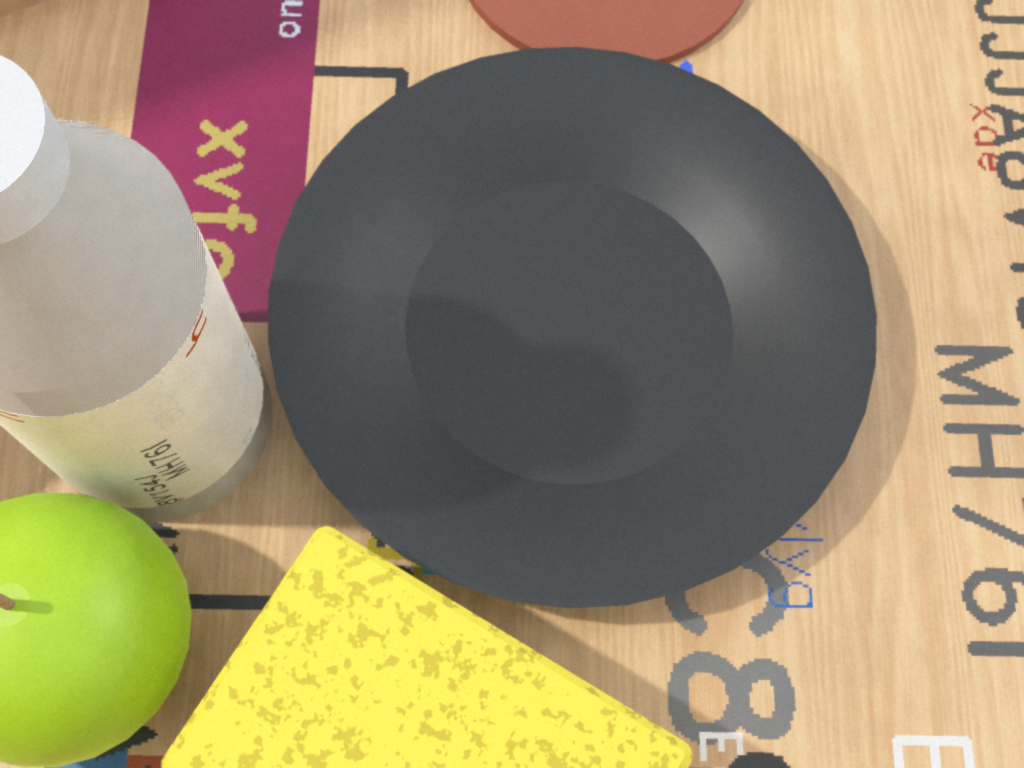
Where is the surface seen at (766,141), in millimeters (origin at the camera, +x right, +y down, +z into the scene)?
(70, -67, 344)

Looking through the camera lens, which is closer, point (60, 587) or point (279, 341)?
point (60, 587)

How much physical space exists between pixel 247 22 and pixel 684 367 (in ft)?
0.551

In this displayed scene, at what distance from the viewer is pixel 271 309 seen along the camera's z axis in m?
0.322

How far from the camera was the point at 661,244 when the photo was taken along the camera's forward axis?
34.8 centimetres

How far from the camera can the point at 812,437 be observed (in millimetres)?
317

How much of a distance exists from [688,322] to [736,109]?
0.061 metres

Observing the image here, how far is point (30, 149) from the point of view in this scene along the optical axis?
197 millimetres

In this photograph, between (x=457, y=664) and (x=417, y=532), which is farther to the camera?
(x=417, y=532)

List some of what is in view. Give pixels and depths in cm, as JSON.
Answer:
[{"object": "plate", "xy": [572, 327], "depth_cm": 33.9}]

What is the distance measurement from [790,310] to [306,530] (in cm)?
14.0

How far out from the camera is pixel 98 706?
263 millimetres

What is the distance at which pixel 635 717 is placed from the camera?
0.269 meters

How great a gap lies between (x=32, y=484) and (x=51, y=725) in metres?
0.084

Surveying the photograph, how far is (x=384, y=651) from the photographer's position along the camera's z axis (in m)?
0.271

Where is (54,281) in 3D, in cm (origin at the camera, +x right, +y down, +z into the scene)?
(-7.9, -1.8, 21.6)

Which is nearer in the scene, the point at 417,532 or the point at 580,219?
the point at 417,532

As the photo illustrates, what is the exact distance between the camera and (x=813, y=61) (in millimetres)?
375
